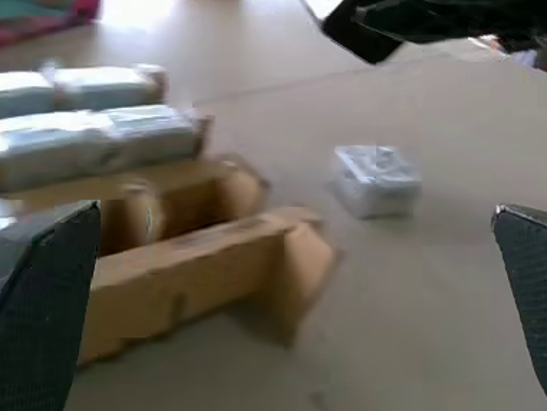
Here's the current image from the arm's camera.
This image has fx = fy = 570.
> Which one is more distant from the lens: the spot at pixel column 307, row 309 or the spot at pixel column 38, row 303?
The spot at pixel column 307, row 309.
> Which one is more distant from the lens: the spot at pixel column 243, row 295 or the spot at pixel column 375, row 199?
The spot at pixel column 375, row 199.
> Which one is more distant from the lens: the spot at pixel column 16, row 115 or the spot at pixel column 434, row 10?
The spot at pixel column 16, row 115.
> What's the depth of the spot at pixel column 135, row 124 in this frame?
232 millimetres, roughly.
